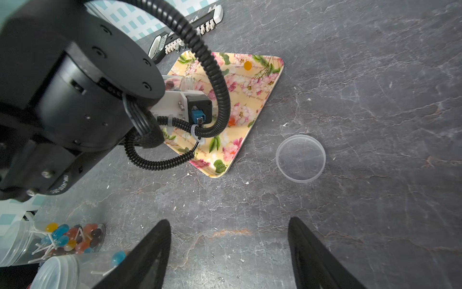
<question>How big a vertical shift, in the gripper's own frame, aims the gripper at the orange candy @ <247, 65> (metres)? Tell me briefly.</question>
<answer>The orange candy @ <247, 65> is 0.069 m up.</answer>
<question>Give the along-axis distance from the fingertip plane to the orange candy @ <247, 65>. Give it in metres. Tell me briefly.</question>
<answer>0.275 m in the pointing direction.</answer>
<question>Sideways adjustment for the orange candy @ <247, 65> (metres)? Tell me briefly.</question>
<answer>I'd say 0.036 m to the right.</answer>
